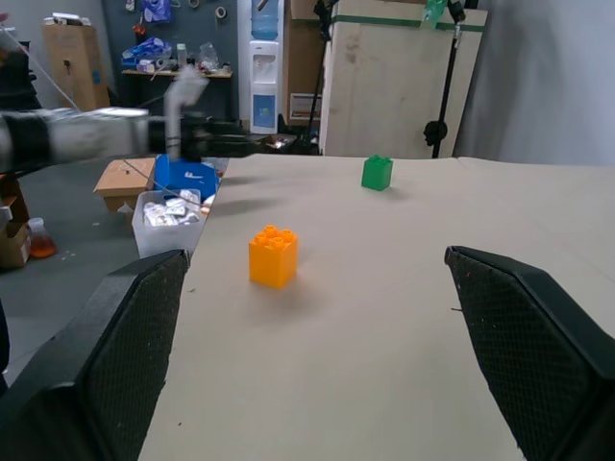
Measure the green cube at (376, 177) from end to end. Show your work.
Real size ≈ 4.8 cm
Edges: (375, 189), (379, 156)
Size in the image = √((379 - 375)² + (189 - 156)²) = 33 px
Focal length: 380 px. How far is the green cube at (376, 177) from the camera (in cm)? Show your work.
Distance = focal length × real size / size in the image = 380 × 4.8 / 33 = 55.3 cm
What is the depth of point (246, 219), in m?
0.45
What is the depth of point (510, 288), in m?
0.07
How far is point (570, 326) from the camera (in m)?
0.06
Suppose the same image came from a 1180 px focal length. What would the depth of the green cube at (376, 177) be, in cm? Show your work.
Distance = focal length × real size / size in the image = 1180 × 4.8 / 33 = 171.6 cm
